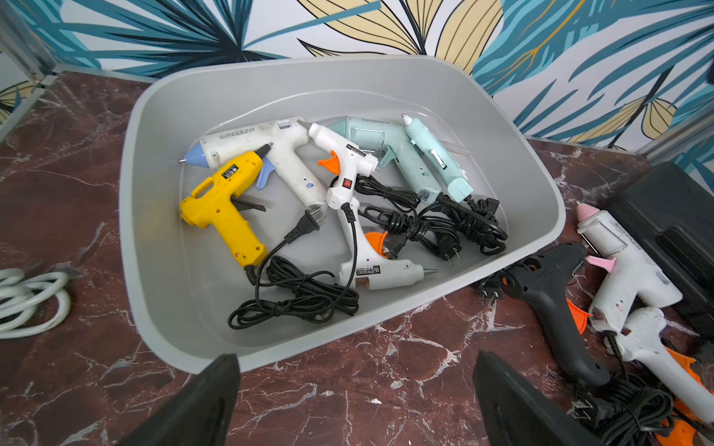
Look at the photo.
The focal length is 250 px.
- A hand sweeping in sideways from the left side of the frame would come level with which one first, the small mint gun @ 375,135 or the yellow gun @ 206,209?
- The yellow gun
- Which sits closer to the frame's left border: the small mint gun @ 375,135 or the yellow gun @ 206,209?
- The yellow gun
